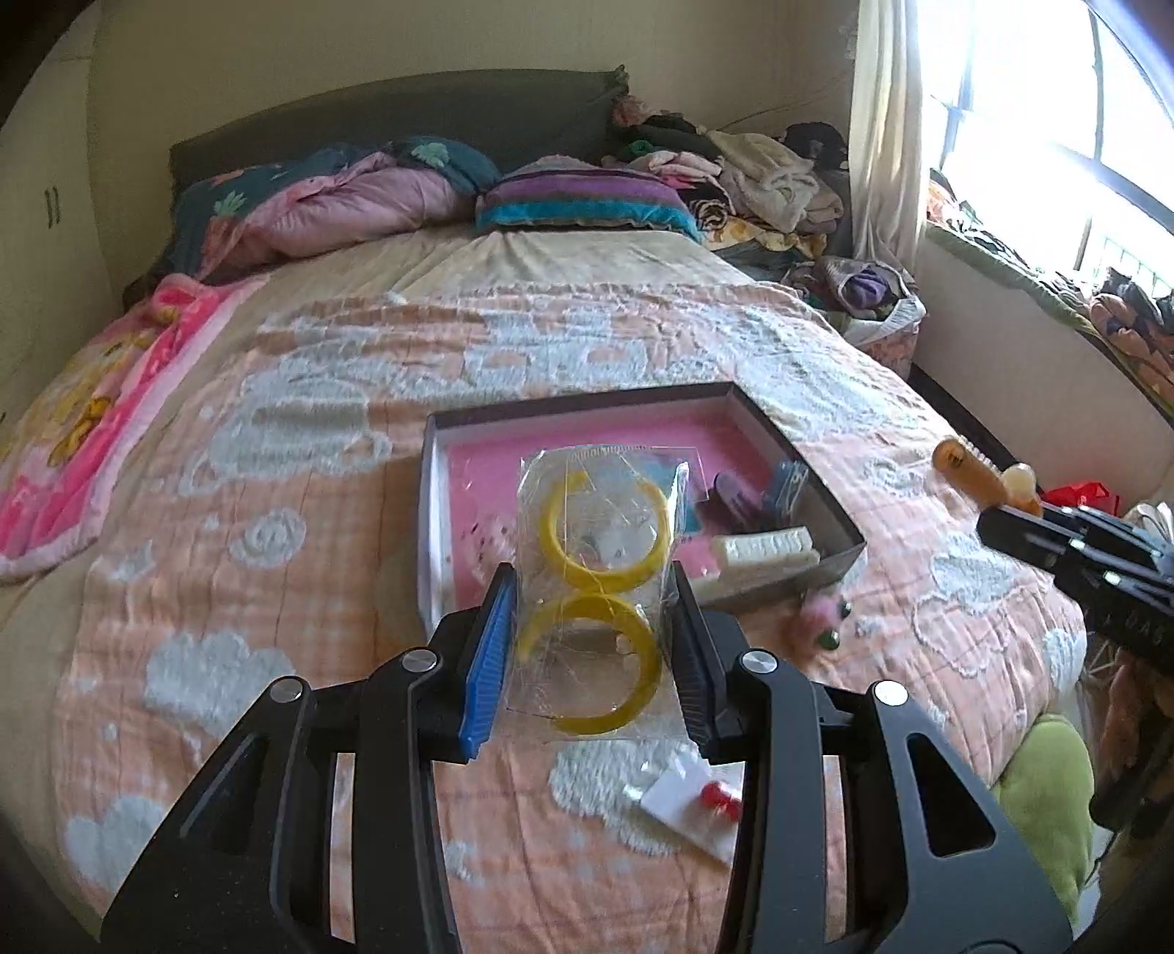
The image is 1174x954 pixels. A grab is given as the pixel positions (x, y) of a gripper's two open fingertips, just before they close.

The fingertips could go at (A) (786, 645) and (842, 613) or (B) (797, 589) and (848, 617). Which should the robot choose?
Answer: A

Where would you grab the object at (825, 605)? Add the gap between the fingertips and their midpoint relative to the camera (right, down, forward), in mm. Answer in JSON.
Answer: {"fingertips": [[782, 629], [846, 631]], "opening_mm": 52, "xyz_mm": [156, 111, 265]}

